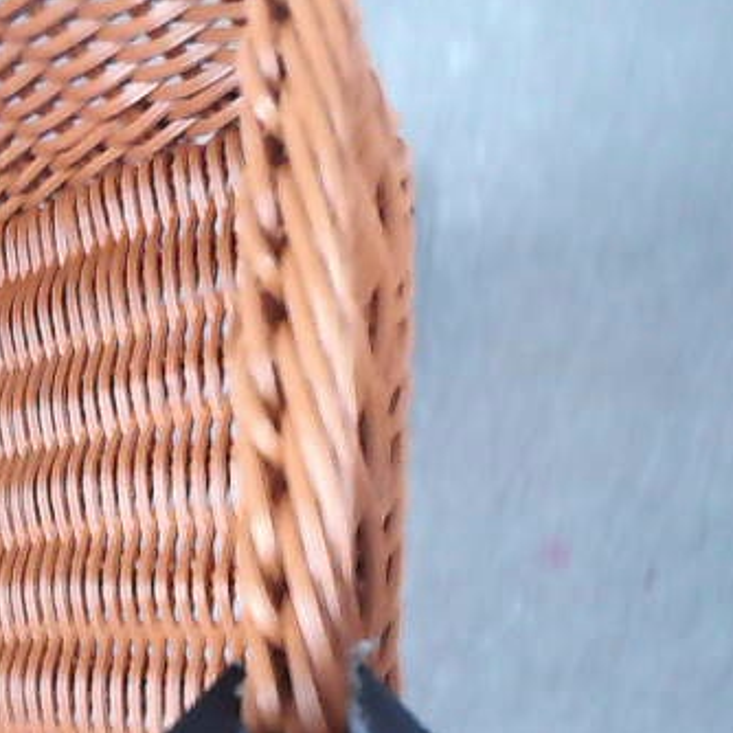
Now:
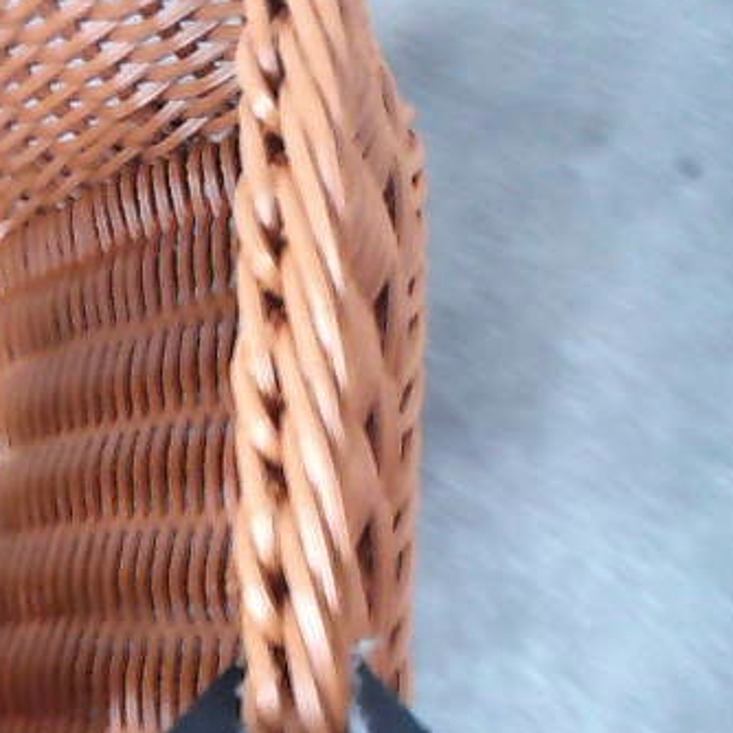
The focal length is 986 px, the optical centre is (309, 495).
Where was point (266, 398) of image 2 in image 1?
moved
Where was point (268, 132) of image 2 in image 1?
moved
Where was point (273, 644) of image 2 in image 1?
moved
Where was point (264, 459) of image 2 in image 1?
moved
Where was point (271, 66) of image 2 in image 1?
moved
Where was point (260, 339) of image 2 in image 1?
moved
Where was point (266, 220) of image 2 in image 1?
moved
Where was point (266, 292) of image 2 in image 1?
moved
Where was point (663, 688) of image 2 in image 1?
out of view
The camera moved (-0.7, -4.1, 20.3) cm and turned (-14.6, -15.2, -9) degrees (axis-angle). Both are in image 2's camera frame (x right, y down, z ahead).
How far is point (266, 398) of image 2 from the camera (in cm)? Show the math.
In image 1: it moved, so can't triangulate
Depth ≈ 11.4 cm
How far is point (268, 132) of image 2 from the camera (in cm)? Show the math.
In image 1: it moved, so can't triangulate
Depth ≈ 12.2 cm
